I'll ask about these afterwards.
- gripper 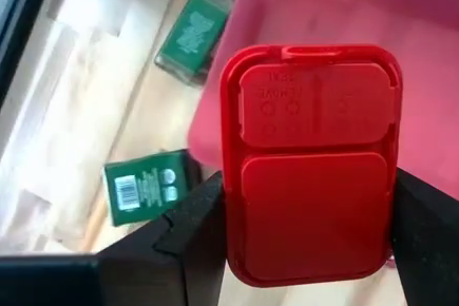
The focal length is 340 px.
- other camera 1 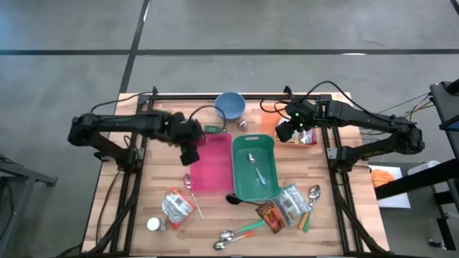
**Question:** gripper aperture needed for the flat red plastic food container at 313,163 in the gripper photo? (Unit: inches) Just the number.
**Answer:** 1.8

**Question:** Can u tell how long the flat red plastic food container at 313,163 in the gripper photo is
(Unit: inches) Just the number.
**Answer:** 2.6

